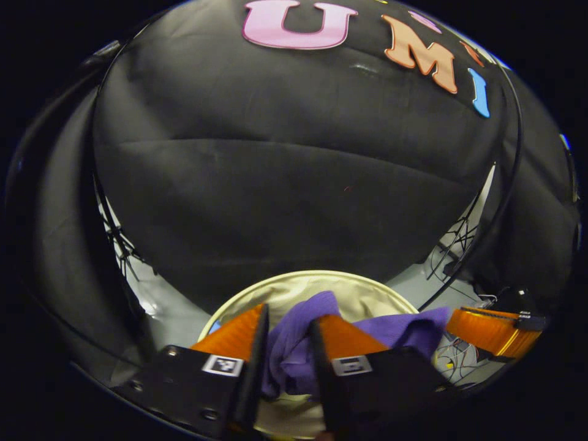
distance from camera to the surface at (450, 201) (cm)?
58.2
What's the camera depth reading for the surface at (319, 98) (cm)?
36.0
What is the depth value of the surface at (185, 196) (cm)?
42.6
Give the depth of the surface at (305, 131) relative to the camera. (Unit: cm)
40.8
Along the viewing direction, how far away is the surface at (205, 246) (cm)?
53.7
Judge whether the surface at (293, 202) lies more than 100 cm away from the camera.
no
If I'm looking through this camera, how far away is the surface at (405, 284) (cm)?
107.2
